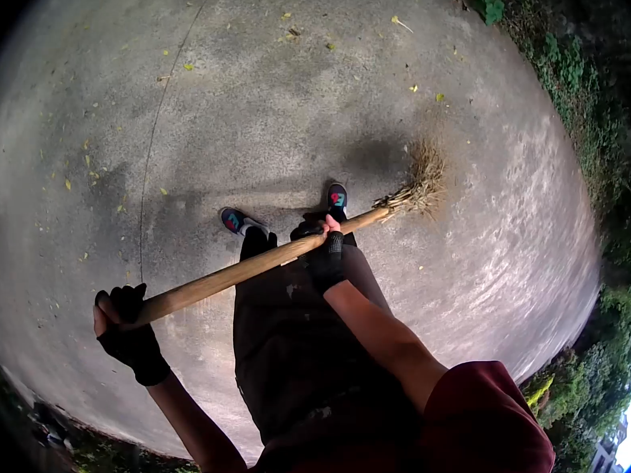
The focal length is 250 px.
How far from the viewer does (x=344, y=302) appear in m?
0.433

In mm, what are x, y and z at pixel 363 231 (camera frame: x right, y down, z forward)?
(258, -27, 1304)

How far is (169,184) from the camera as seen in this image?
3.176 feet

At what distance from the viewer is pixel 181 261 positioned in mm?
1120

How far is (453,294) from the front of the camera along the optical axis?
5.652ft

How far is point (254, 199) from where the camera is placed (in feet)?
3.578

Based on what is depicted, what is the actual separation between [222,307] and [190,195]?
25.24 inches

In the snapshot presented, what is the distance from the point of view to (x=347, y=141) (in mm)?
1090

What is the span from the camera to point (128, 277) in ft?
3.434

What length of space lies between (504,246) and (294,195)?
73.25 inches

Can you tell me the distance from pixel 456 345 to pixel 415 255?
144.7 cm

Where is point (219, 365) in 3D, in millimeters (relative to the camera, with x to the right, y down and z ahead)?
(-661, 871, 1417)

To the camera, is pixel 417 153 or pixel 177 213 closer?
pixel 417 153

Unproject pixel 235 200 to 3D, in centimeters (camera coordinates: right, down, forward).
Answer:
(-36.4, -16.2, 107.4)

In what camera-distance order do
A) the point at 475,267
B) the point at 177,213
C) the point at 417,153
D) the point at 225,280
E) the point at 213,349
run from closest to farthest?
the point at 225,280, the point at 417,153, the point at 177,213, the point at 213,349, the point at 475,267

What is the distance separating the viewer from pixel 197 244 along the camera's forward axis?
1109mm

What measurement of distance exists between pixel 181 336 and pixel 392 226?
1.412m

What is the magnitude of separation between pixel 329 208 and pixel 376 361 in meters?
0.830

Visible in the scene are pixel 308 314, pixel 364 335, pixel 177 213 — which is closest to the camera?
pixel 364 335

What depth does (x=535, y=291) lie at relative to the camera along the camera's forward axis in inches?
90.91

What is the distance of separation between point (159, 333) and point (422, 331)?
1.932 meters

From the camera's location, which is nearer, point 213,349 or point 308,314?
point 308,314

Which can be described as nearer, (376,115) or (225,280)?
(225,280)
